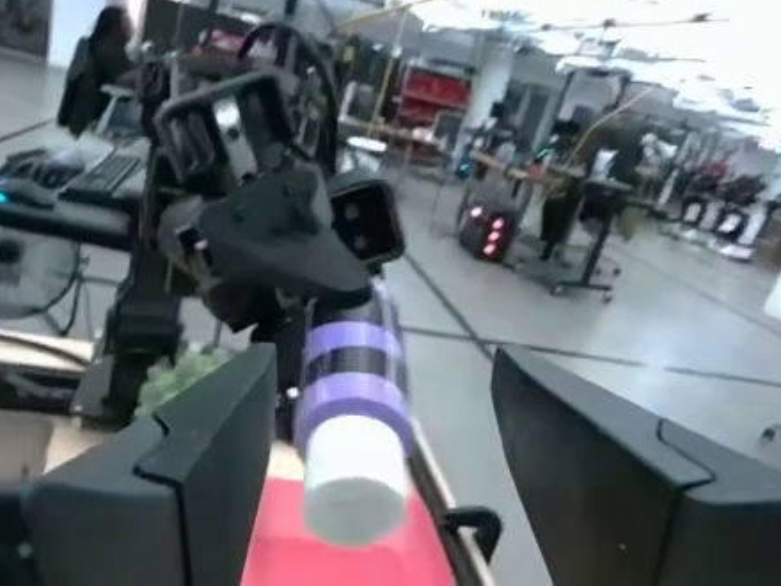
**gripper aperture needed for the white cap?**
25 mm

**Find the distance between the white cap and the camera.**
145 mm

